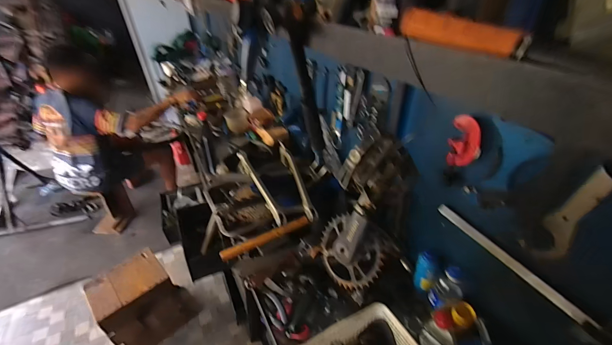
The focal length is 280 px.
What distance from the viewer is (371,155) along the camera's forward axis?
38.8cm

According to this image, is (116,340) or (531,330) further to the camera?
(116,340)

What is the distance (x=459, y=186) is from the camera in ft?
1.897

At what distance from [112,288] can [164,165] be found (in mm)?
1066

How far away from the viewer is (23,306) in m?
1.586

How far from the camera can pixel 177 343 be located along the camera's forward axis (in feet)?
4.690

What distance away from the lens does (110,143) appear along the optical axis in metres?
1.718

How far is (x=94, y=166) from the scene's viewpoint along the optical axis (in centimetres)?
172.9

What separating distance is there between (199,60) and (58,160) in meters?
1.280

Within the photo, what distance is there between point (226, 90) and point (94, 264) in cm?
146.5

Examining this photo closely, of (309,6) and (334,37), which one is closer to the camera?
(334,37)

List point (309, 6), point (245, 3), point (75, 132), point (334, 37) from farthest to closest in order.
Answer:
point (75, 132) > point (245, 3) > point (309, 6) > point (334, 37)

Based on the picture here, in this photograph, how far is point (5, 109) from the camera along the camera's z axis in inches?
69.64

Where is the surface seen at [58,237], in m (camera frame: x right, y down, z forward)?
(-1.741, 0.455, 1.981)

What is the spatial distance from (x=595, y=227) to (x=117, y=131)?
6.512 ft

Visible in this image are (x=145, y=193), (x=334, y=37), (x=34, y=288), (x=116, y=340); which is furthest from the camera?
(x=145, y=193)

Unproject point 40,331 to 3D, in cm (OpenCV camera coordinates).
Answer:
(-140.7, 84.1, 149.1)

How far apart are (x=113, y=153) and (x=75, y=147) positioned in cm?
20.5

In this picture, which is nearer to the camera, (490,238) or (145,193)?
(490,238)

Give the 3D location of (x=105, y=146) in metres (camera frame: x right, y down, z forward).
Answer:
(-1.227, -0.159, 1.718)

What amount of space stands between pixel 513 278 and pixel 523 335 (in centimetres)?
11.2

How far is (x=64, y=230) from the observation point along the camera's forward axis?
201.5 centimetres

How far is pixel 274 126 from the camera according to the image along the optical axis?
1372 mm
